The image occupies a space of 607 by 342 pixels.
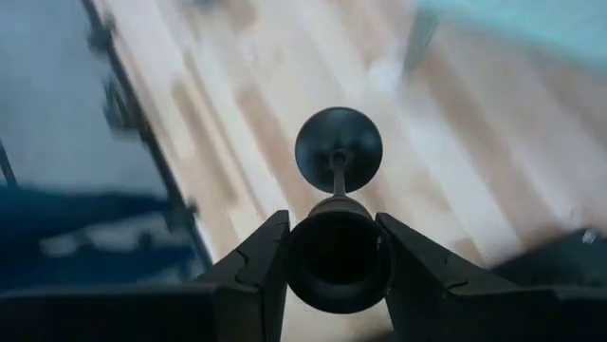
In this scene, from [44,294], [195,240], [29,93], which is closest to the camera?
[44,294]

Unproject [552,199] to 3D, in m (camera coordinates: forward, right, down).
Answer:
(0.331, 0.271, 0.029)

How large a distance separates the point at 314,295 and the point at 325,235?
18mm

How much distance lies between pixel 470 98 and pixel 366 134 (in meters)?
0.268

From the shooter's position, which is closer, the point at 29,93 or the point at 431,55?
the point at 431,55

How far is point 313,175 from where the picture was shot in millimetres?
165

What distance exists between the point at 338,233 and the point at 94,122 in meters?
1.879

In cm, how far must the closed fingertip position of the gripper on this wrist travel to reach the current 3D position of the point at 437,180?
29.5

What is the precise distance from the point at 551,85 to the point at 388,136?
182 millimetres

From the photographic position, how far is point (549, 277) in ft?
1.006

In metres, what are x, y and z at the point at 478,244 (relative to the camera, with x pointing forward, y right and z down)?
(0.349, 0.200, 0.082)

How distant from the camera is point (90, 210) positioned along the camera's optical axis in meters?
0.784

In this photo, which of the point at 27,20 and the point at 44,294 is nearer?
the point at 44,294

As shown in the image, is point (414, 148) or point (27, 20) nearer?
point (414, 148)

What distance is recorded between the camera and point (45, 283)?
67.2 centimetres

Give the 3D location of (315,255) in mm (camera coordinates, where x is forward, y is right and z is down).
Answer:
(88, 3, 23)

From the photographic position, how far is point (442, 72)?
1.209ft

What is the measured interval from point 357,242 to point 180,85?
45.9 centimetres

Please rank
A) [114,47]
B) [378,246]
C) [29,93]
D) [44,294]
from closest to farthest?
[44,294] < [378,246] < [114,47] < [29,93]

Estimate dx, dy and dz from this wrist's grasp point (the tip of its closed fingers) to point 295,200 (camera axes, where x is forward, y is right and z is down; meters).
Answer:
(0.302, -0.021, 0.019)

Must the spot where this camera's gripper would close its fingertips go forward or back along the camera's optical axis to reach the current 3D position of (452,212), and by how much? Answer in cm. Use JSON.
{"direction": "forward", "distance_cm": 24.9}

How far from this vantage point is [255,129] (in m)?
0.431

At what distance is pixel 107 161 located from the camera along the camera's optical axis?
5.031 ft

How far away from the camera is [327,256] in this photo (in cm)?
8.7

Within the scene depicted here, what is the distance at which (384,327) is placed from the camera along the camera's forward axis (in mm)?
374

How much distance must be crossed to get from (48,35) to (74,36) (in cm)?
20.4

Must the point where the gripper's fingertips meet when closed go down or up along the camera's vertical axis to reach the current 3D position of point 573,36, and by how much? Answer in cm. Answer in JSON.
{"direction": "up", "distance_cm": 10.9}
